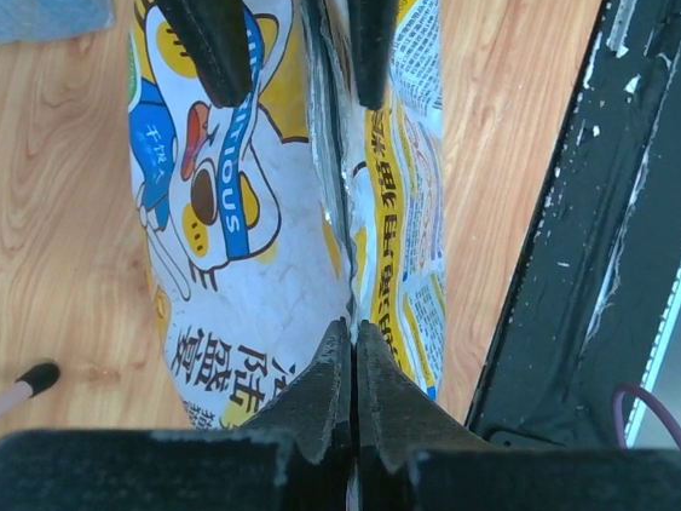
Question: Measured from the camera, is the point at 330,305 farther than the point at 449,262? Reply YES or NO.
Answer: NO

Question: Is the point at 661,367 more distant from the camera than 20 cm? Reply YES or NO.
Answer: YES

Question: The point at 377,317 or the point at 593,287, which one's closer?
Answer: For the point at 593,287 versus the point at 377,317, closer to the camera is the point at 377,317.

Question: Quick one: depth of the point at 17,147?
Answer: The photo places the point at 17,147 at a depth of 39.6 cm.

Question: What is the depth value of the point at 451,291?
Answer: The camera sees the point at 451,291 at a depth of 40.2 cm.

